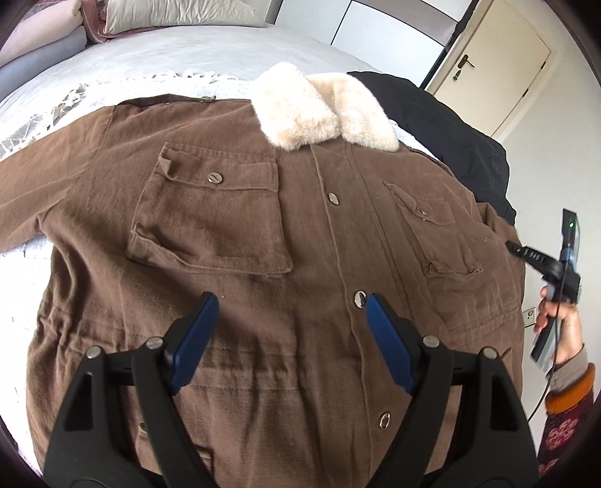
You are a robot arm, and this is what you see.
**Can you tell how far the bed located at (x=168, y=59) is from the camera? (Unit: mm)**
355

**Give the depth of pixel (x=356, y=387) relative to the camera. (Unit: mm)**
135

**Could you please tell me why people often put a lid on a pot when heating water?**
A lid traps heat, so the water boils faster.

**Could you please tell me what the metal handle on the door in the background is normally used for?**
It is normally used for opening and closing the door.

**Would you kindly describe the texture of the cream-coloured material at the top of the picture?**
Fluffy and fleecy

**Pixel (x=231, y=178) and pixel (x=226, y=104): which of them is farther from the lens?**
pixel (x=226, y=104)

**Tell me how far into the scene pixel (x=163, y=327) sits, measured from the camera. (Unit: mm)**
116

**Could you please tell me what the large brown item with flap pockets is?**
It is a jacket.

